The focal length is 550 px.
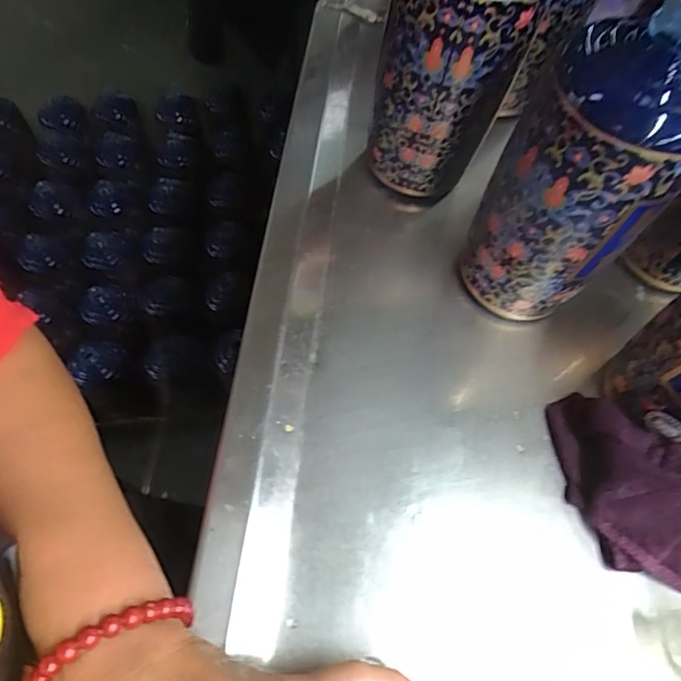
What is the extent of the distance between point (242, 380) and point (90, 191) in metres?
0.757

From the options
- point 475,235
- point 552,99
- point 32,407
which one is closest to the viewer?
point 552,99

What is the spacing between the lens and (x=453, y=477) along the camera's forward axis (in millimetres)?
313

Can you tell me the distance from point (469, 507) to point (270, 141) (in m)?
0.819

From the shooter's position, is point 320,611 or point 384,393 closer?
point 320,611

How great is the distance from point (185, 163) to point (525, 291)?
78.3cm

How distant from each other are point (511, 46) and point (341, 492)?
25.9cm

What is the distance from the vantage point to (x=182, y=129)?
998 millimetres

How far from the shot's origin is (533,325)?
1.204 feet

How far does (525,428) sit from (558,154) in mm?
161

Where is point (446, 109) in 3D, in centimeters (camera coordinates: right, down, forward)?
(6.3, -13.7, 32.3)

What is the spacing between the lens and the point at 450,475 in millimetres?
313

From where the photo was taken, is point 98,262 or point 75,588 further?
point 98,262

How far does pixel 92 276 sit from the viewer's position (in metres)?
0.876

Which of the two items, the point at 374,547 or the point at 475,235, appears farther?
the point at 475,235

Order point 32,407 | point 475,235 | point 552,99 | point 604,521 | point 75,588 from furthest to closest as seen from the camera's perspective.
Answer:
point 475,235, point 604,521, point 32,407, point 552,99, point 75,588

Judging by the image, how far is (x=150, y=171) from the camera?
0.965 meters

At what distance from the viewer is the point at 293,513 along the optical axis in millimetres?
296

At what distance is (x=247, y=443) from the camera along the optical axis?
302mm

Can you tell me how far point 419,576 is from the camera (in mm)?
296

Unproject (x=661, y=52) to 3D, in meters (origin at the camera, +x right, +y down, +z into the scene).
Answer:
(0.135, -0.121, 0.229)

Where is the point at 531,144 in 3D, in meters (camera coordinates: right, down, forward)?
(0.092, -0.094, 0.263)

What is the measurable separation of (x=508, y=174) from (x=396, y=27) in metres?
0.113
